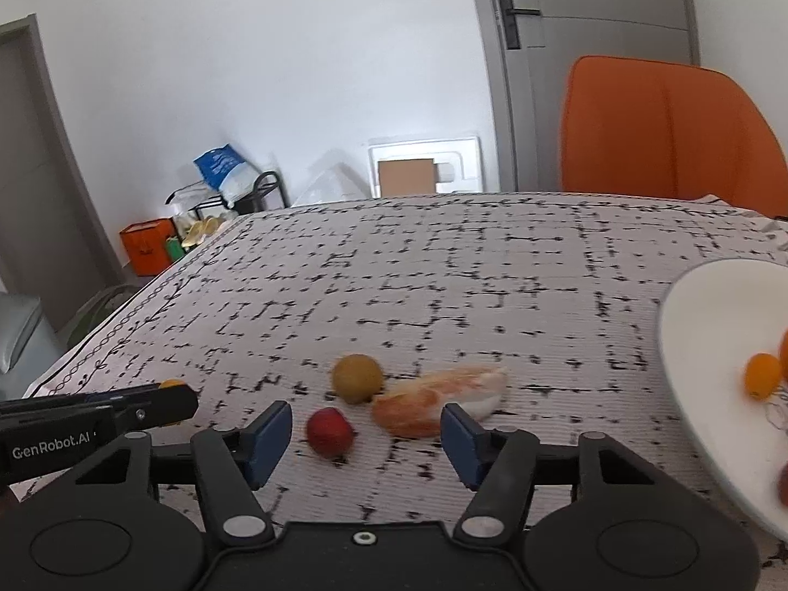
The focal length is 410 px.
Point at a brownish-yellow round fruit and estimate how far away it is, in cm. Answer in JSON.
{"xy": [357, 377], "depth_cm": 20.8}
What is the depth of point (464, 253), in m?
0.317
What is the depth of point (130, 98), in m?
1.773
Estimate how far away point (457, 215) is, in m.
0.386
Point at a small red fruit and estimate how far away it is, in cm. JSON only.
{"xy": [330, 433], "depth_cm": 18.1}
